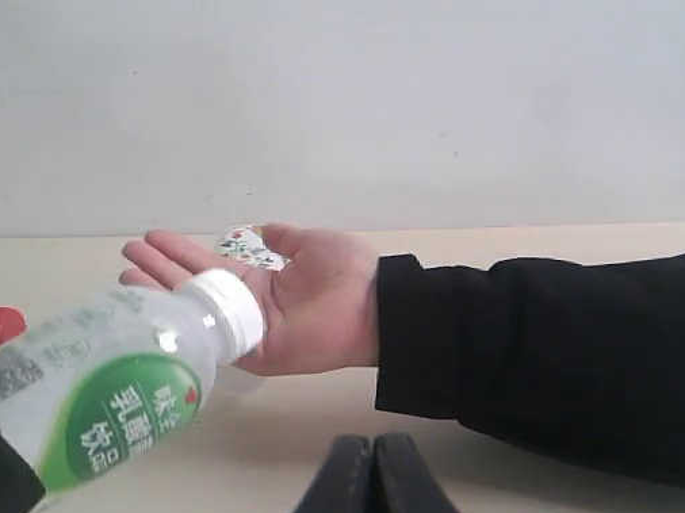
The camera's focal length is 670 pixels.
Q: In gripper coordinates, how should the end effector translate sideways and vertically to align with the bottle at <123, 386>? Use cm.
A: It's 7.9cm left and 3.0cm down.
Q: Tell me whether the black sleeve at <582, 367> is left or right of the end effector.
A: That's right.
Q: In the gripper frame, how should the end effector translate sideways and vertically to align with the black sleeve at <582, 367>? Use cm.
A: You'd move 10.5cm right and 6.9cm down.
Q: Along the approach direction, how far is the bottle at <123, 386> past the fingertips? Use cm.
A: About 9.5cm along the axis.
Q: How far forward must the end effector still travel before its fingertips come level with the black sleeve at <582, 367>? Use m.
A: Approximately 0.186m.
